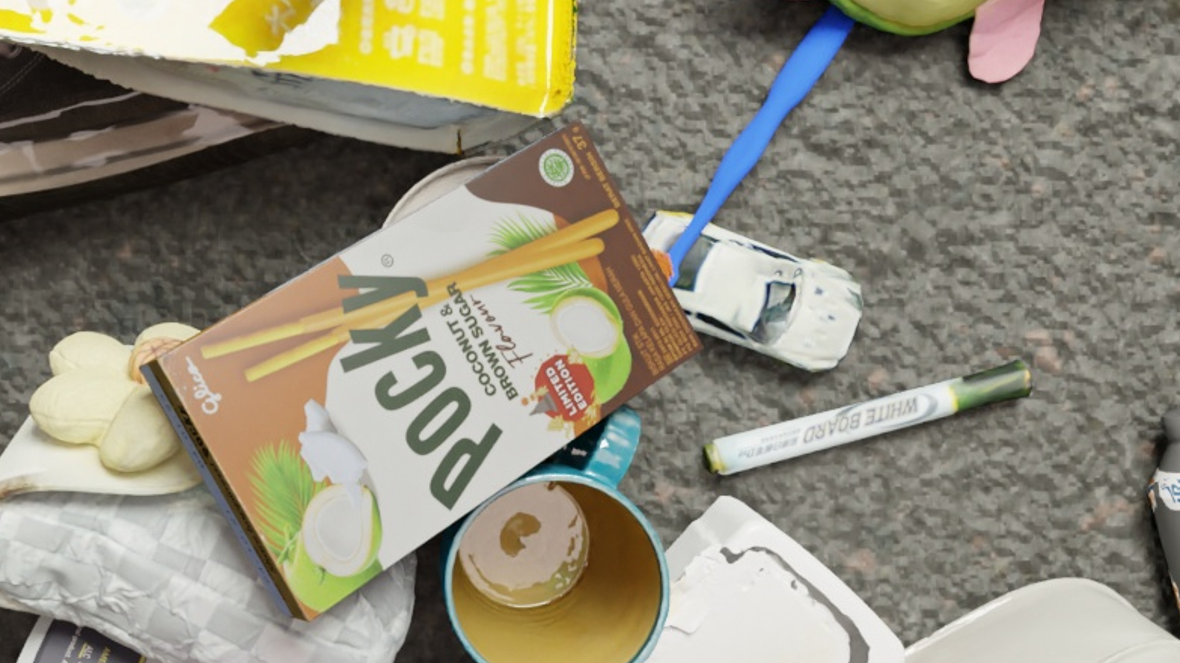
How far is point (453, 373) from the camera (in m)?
0.489
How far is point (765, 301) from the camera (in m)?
0.579
